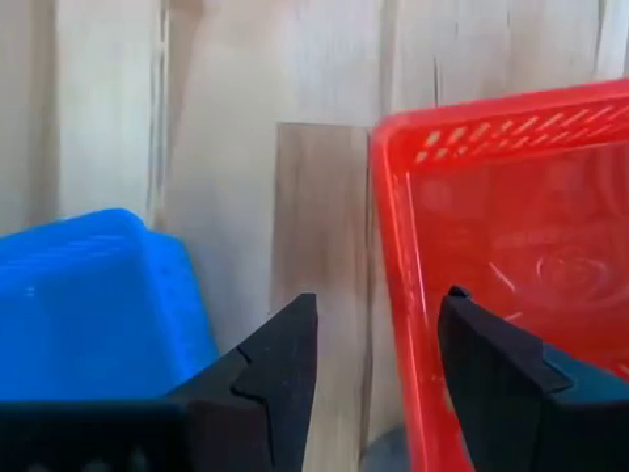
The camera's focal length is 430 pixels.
Tell me the distance from the viewpoint to point (164, 180). (in cm)
17.5

the depth at point (32, 144), in cm?
17.7

30 centimeters: is point (119, 150) farther than that from the camera? True or false?
false

Find the distance between point (165, 36) and the camera. (in cm)
16.7

How far apart are point (119, 150) and point (164, 180) in real space, point to point, in cm?
2.1

Between point (350, 303) and point (32, 144), what's the distance, in cm?
14.4

